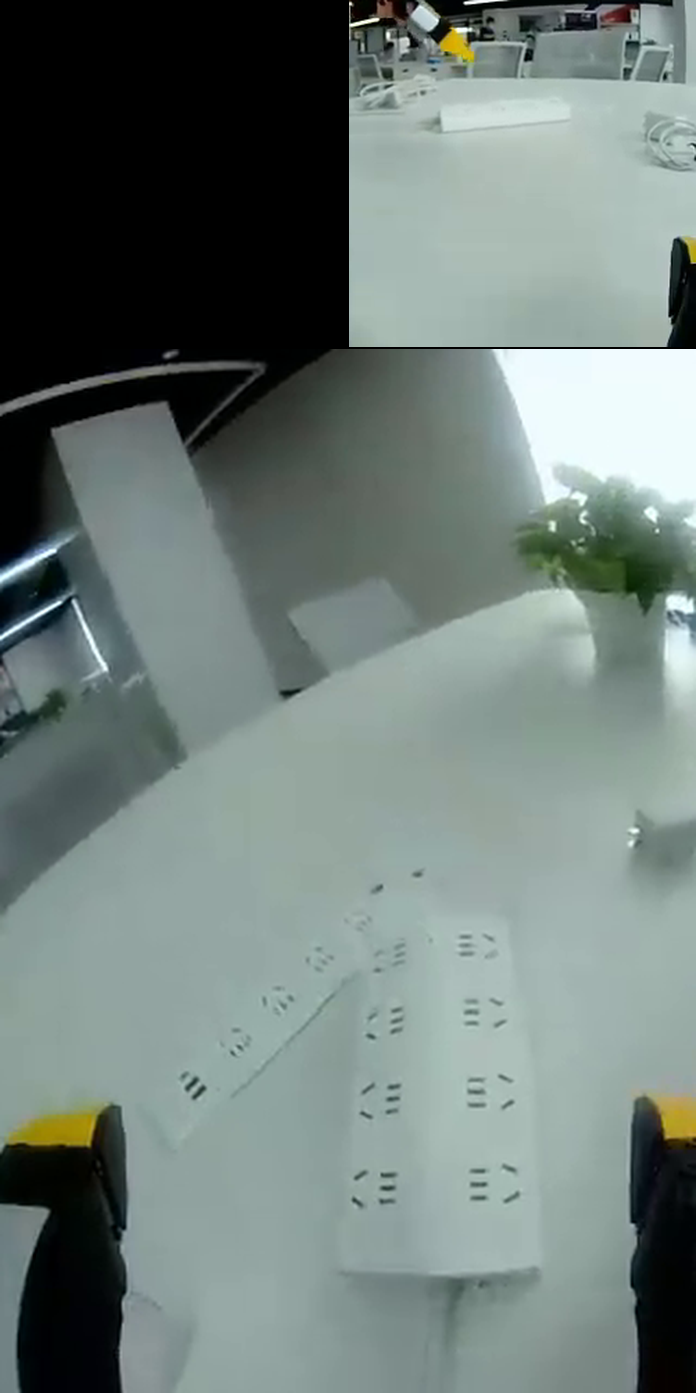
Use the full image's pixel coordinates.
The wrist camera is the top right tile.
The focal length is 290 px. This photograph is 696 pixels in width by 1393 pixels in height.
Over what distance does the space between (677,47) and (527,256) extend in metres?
3.024

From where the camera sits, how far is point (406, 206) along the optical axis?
21.0 centimetres

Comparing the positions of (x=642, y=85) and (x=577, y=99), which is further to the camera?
(x=642, y=85)

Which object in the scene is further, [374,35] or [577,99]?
[374,35]

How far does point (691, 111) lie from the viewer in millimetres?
509

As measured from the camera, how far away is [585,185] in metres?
0.249

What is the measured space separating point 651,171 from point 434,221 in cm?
20.5

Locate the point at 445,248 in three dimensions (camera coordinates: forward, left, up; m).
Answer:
(0.164, 0.044, -0.046)

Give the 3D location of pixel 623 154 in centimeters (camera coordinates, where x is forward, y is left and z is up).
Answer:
(31.8, -11.4, 1.8)

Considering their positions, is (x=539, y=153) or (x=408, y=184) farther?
(x=539, y=153)

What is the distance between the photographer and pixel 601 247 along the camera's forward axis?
0.165 meters

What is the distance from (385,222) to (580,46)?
1192 millimetres

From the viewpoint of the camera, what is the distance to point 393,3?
30.2cm

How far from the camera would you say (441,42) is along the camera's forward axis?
1.062 feet

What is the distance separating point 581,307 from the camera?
0.124 metres

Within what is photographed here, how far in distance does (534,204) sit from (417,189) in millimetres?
100

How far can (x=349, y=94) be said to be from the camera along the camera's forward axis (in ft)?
10.615
